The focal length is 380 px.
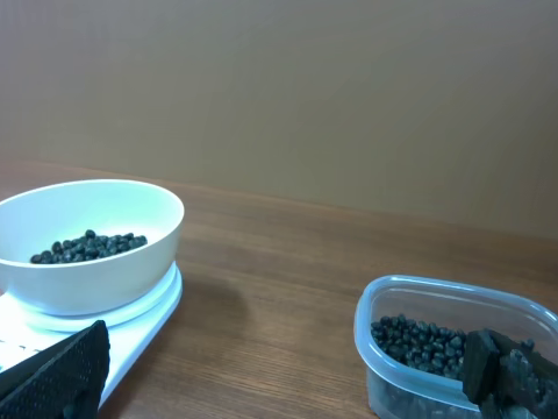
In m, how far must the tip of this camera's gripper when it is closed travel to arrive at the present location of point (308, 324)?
0.292

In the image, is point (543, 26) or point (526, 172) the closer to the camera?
point (543, 26)

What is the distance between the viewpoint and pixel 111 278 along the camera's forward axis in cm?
29.0

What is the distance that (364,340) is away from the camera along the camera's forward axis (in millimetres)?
260

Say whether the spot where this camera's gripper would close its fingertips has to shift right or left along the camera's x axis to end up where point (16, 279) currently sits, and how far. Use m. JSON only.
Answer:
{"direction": "left", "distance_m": 0.191}

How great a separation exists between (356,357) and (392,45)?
1.340ft

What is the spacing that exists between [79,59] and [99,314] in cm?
51.1

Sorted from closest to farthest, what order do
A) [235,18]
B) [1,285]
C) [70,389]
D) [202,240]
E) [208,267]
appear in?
[70,389] < [1,285] < [208,267] < [202,240] < [235,18]

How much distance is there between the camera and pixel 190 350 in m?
0.337

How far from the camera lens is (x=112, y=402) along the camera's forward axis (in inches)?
11.34

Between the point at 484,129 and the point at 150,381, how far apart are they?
51.8cm

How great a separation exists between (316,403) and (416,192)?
1.283 feet

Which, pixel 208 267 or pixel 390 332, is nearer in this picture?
pixel 390 332

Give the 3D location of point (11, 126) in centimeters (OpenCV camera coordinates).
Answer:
(-51.5, -16.0, 73.8)

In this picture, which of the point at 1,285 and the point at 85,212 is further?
the point at 85,212

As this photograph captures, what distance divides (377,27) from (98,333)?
1.742ft

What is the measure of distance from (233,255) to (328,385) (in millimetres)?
216

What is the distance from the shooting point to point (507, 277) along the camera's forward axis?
0.463 meters

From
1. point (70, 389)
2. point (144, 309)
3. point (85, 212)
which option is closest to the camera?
point (70, 389)

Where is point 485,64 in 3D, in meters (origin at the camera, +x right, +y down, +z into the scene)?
(0.277, -0.194, 0.491)

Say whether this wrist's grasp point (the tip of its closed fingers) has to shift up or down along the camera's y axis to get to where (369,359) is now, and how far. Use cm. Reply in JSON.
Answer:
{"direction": "down", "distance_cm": 6.6}

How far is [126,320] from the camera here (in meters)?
0.325

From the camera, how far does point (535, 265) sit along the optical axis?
1.615ft

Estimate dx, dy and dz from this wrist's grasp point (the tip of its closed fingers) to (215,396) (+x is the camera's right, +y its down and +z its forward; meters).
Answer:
(-0.053, 0.112, 0.202)

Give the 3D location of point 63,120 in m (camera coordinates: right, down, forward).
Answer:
(-0.395, -0.164, 0.703)

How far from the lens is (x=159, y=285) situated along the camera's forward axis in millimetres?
349

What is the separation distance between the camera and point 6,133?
0.748 meters
